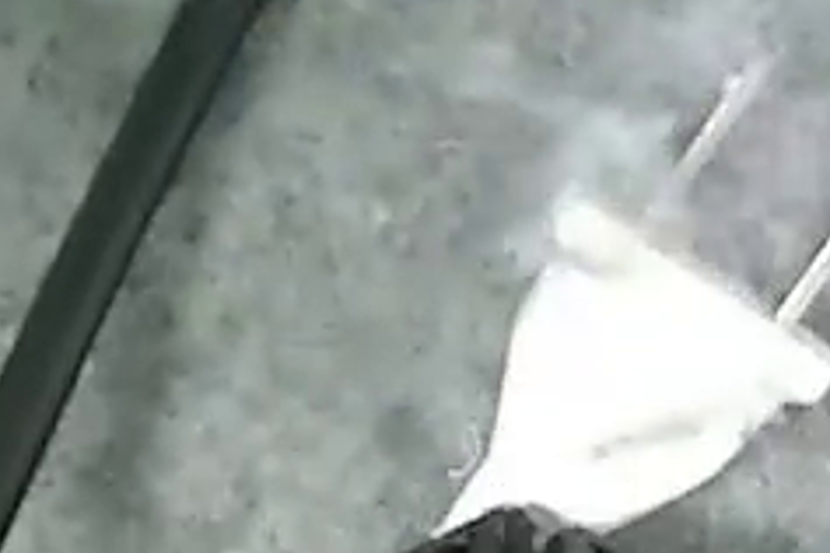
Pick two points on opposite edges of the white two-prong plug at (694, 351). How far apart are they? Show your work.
True size: about 2.5 cm
Endpoints: (525, 293), (820, 395)
Size in the image = sqrt((820 - 525)^2 + (395 - 293)^2) = 312 px
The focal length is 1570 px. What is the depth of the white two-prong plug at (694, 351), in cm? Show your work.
Distance from the camera = focal length * true size / size in the image = 1570 * 2.5 / 312 = 12.6 cm
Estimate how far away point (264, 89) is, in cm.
12.4
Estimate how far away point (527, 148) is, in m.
0.125
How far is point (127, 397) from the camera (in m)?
0.126
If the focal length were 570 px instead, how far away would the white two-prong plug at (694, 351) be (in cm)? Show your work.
Distance from the camera = focal length * true size / size in the image = 570 * 2.5 / 312 = 4.6 cm
